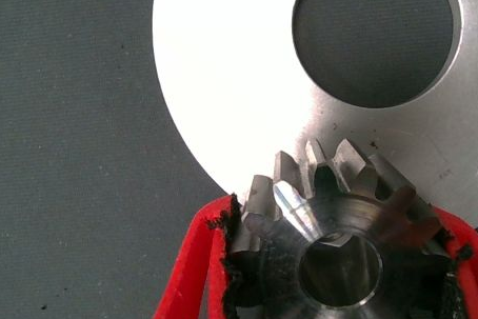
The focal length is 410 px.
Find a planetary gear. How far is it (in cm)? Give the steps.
Location: (341, 265)
Edges: (242, 219), (438, 297)
Apparent size = sqrt((438 - 242)**2 + (297 - 219)**2) = 211 px
Actual size ~ 4.0 cm
Distance from the camera = focal length * actual size / apparent size = 410 * 4.0 / 211 = 7.8 cm
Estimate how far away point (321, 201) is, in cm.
7.6
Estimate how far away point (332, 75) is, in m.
0.126
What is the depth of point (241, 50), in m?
0.121
